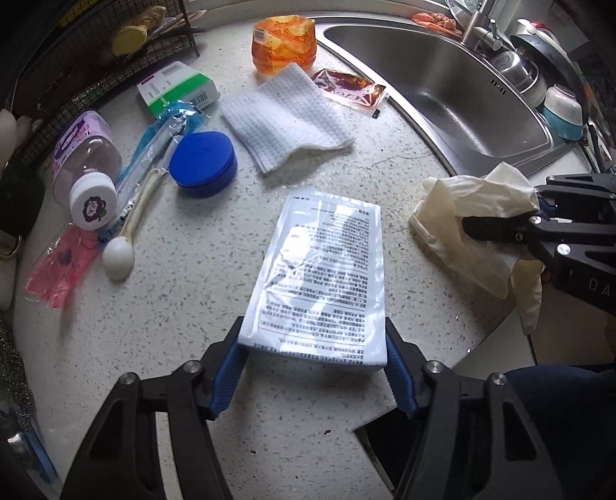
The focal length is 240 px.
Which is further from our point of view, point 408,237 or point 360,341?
point 408,237

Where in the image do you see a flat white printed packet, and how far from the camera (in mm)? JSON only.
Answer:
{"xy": [323, 277], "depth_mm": 102}

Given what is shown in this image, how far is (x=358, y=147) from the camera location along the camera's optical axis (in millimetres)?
150

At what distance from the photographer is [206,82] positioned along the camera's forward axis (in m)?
0.14

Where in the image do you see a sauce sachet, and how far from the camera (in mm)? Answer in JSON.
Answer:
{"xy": [349, 87], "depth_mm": 165}

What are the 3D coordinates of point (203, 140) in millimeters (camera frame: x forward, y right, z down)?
(124, -68, -75)

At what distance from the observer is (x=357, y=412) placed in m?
0.11

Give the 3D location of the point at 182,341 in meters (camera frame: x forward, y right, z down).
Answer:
(0.112, -0.072, 0.045)

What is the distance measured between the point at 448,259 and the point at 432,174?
0.07 metres

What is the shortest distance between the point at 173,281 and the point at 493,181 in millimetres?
186

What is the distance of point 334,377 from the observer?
0.370ft

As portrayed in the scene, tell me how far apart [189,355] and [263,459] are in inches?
2.89

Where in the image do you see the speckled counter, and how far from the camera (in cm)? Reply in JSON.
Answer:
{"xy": [216, 308], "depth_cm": 11.8}

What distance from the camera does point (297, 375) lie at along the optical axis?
0.368 ft

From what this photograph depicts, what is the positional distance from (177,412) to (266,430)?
7.0 centimetres

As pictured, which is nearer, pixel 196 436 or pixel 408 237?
pixel 196 436

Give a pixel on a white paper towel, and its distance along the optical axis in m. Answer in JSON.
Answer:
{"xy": [285, 115], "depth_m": 0.142}

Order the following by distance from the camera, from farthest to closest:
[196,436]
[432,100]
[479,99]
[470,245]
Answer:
1. [432,100]
2. [479,99]
3. [470,245]
4. [196,436]

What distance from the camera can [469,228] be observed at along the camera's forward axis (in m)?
0.11

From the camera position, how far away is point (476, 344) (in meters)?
0.12

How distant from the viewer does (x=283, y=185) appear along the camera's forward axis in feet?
0.46
